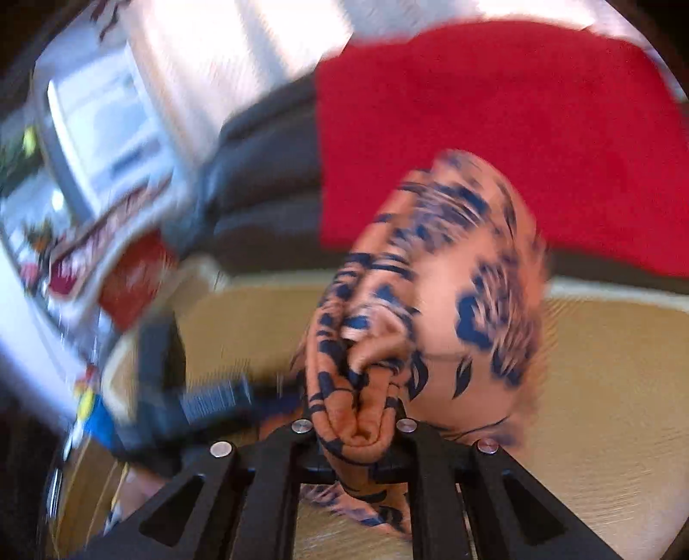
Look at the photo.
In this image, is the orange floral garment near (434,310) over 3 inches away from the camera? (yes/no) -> Yes.
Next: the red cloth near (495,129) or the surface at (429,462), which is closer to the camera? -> The surface at (429,462).
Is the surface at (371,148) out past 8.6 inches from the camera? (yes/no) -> Yes.
